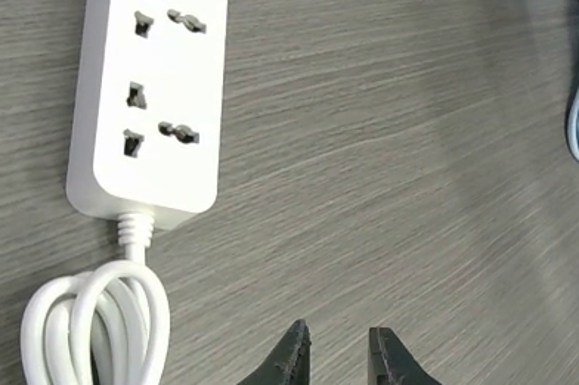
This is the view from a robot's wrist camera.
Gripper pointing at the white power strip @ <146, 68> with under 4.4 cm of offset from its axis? no
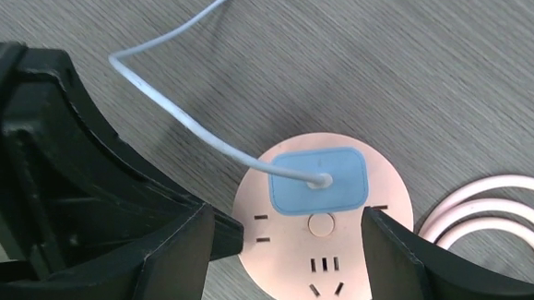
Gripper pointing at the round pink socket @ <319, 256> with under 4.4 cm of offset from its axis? no
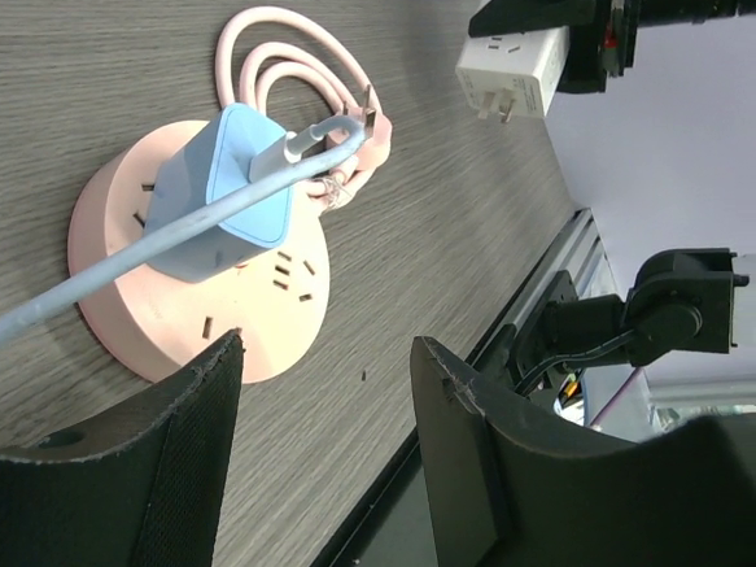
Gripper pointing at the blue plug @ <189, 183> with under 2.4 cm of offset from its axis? no
